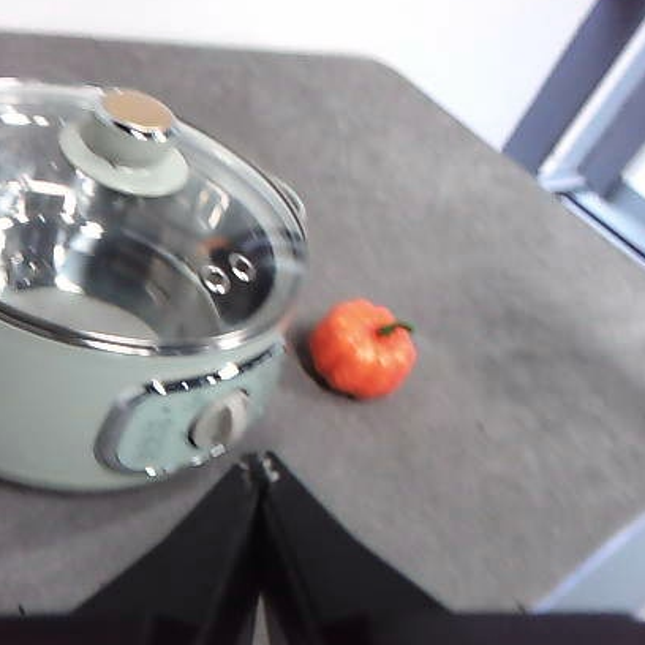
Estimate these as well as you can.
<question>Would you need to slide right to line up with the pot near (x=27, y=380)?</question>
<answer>No.</answer>
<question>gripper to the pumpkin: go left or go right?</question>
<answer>right</answer>
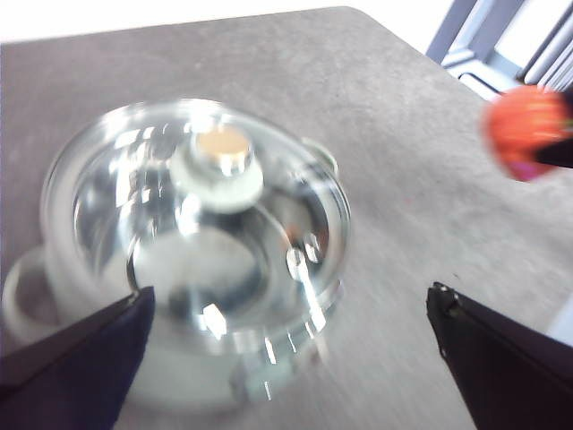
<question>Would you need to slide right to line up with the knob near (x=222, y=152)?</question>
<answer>No.</answer>
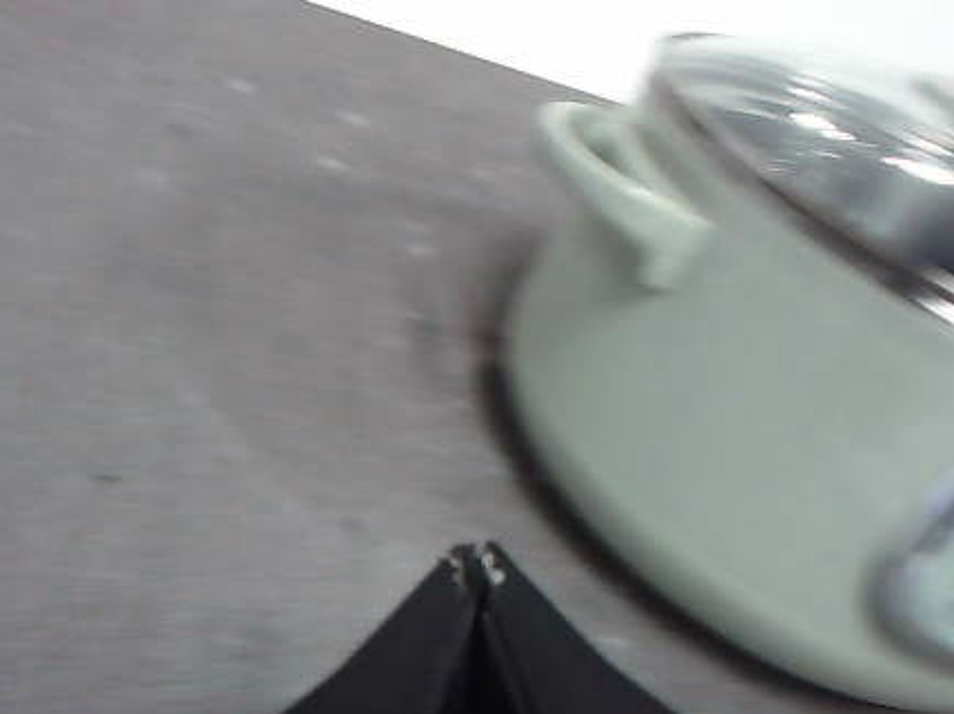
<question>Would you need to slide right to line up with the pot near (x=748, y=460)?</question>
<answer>Yes.</answer>
